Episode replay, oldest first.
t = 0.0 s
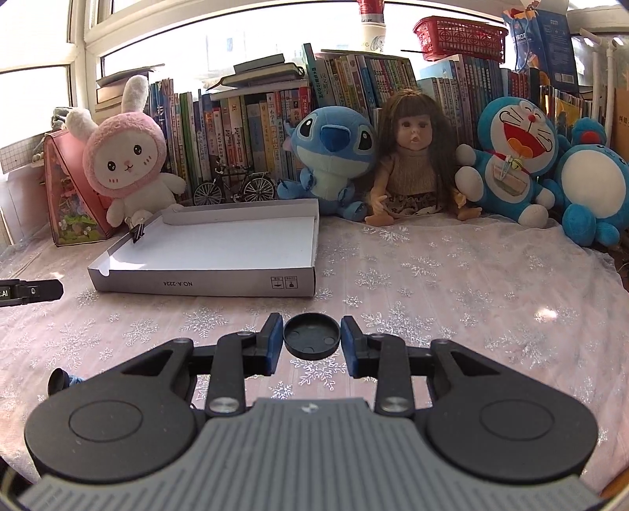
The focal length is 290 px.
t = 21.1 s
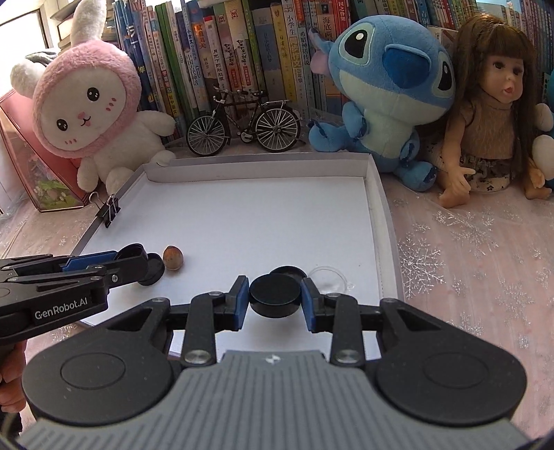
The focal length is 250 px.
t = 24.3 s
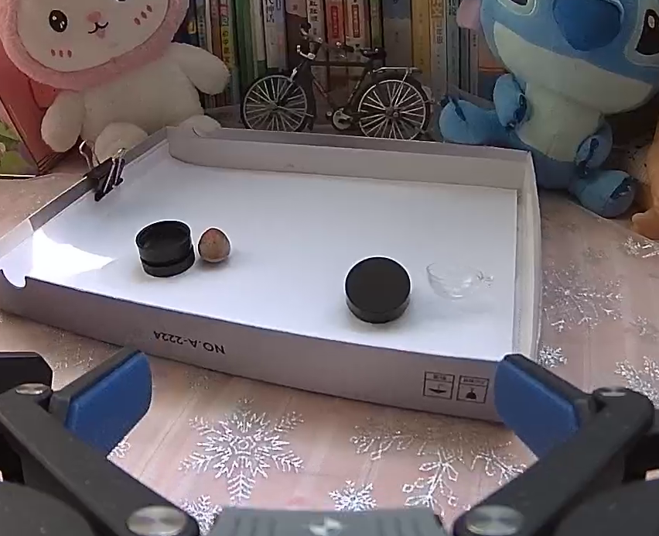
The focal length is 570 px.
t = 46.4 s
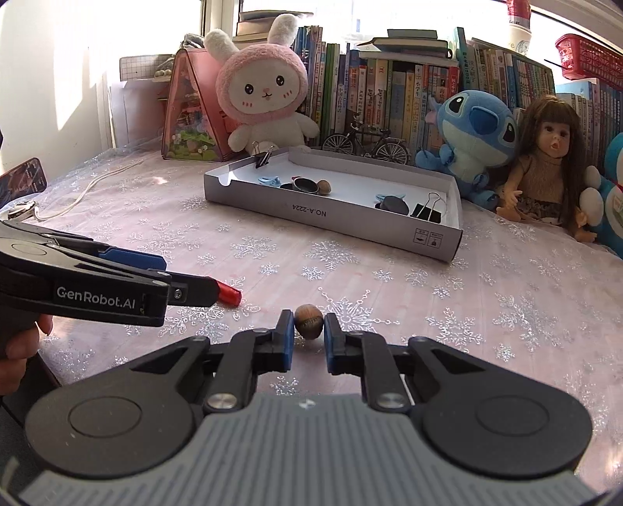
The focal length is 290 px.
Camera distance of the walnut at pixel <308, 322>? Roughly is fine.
That's 5 inches.

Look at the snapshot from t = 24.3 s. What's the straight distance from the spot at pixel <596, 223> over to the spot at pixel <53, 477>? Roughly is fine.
The distance is about 15 inches.

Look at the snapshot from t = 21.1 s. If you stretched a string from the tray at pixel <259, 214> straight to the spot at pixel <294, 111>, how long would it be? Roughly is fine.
The distance is about 7 inches.

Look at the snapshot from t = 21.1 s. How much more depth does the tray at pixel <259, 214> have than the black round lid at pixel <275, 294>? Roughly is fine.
It's 5 inches farther away.

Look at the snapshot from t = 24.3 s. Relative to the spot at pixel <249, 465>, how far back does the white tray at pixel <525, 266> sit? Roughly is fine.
The gap is 3 inches.

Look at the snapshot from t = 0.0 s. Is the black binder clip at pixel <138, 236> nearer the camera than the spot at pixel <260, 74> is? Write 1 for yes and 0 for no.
1

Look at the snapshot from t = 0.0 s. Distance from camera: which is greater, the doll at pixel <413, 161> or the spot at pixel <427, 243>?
The farther one is the doll at pixel <413, 161>.

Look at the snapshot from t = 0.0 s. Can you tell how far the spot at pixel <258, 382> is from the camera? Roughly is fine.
Maybe 8 inches.

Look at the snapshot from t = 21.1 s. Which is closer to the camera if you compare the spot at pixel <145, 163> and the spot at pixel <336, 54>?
The spot at pixel <336, 54> is in front.

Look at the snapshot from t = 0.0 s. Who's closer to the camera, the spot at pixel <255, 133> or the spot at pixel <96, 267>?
I'd say the spot at pixel <96, 267>.

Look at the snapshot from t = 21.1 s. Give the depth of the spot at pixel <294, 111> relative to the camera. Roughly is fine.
Maybe 14 inches.

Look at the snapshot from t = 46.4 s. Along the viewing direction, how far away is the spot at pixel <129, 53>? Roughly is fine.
Maybe 21 inches.

